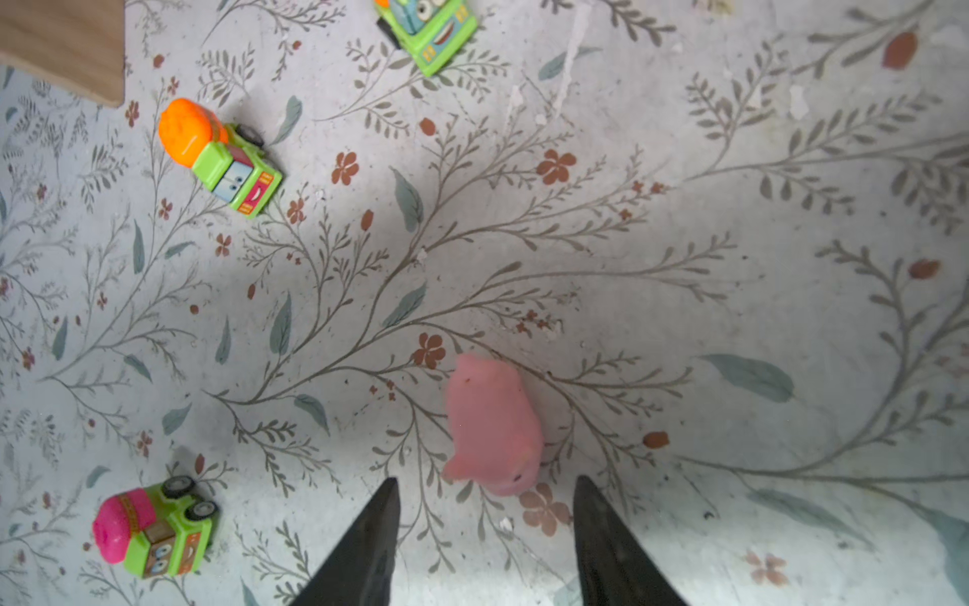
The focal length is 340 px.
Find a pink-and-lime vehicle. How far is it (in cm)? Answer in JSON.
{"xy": [153, 524], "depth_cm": 17.2}
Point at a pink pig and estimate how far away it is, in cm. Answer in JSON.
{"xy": [492, 421], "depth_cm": 11.0}
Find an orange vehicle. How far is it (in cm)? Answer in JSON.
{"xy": [213, 148], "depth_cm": 16.0}
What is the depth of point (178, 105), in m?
0.16
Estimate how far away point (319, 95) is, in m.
0.18
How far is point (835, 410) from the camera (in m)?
0.10
